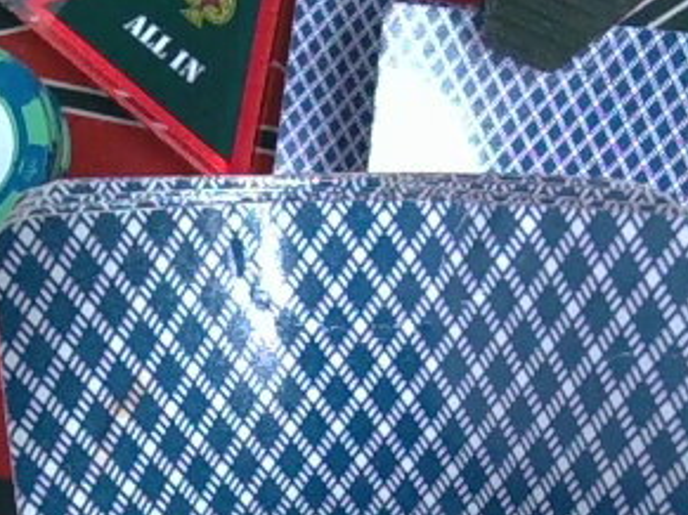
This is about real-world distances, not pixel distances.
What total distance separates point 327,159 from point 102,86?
0.161 ft

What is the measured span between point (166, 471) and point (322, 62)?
13.6 centimetres

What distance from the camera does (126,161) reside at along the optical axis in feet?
0.664

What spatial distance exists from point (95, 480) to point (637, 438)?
0.135ft

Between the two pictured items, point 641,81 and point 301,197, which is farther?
point 641,81

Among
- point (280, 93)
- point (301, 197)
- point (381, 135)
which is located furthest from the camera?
point (280, 93)

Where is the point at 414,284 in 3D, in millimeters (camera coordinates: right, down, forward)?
(5, 2, 67)

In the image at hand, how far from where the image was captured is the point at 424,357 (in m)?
0.068

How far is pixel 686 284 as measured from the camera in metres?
0.067

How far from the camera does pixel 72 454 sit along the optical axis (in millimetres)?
68

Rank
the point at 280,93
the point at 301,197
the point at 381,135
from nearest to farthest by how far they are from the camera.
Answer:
1. the point at 301,197
2. the point at 381,135
3. the point at 280,93

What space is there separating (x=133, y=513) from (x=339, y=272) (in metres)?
0.025

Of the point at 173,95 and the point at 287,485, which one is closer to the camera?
the point at 287,485

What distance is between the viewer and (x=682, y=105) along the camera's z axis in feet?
0.615

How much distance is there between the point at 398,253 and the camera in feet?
0.219

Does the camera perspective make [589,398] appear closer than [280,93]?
Yes

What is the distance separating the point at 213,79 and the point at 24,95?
0.038m

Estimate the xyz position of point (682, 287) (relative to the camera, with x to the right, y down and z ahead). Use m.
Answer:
(0.024, 0.002, 0.067)

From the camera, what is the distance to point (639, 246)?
0.067m

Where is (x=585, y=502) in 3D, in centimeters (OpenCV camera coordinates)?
(1.8, 1.9, 7.0)

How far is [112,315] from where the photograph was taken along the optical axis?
0.066 metres

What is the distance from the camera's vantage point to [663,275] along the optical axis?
67 millimetres

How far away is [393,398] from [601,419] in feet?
0.051
